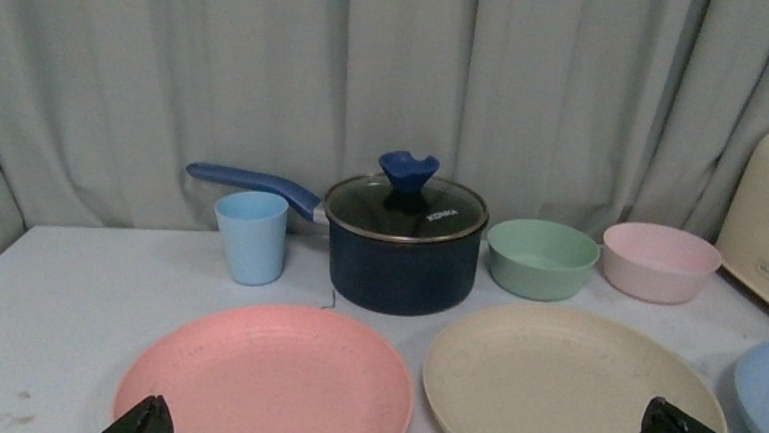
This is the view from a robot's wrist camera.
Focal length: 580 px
1. What is the two-direction offset between the gripper axis and the pink plate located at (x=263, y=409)? Answer in a sentence.
Go 7.0 cm to the left and 24.8 cm down.
2. Depth estimate for the pink plate, please. Tell me briefly.
Looks like 45.8 cm.
